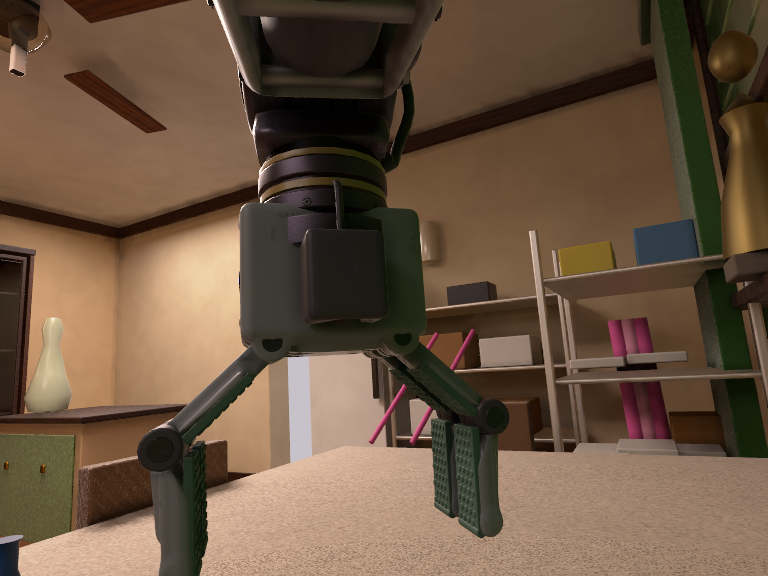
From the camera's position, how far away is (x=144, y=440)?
0.172m

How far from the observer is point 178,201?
5.417 meters

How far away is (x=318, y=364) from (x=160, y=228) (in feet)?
10.944

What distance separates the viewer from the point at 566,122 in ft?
11.727

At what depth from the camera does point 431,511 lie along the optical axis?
107.1cm

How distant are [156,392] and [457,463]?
237.38 inches

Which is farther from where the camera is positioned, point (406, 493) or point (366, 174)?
point (406, 493)

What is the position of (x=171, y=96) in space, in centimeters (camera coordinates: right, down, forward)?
(-154.2, -138.9, 340.9)

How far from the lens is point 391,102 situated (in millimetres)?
229

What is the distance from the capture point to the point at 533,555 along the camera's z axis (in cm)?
79.8

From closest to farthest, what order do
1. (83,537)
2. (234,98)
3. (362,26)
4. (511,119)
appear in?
1. (362,26)
2. (83,537)
3. (234,98)
4. (511,119)

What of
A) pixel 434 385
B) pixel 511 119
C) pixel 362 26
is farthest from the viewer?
pixel 511 119

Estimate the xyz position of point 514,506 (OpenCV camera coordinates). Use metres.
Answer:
(0.297, 0.498, 1.070)

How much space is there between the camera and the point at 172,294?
556.2 centimetres

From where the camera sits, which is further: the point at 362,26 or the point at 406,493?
the point at 406,493

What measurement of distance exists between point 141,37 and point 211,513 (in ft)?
9.265

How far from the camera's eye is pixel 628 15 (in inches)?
113.27

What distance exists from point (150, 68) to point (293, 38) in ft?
11.686

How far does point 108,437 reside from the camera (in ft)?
9.708

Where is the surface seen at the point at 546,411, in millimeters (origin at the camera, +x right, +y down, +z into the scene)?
(1176, 894, 3402)

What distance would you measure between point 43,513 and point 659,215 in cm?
440.6

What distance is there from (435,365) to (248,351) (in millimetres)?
82

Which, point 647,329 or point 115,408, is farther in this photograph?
point 115,408
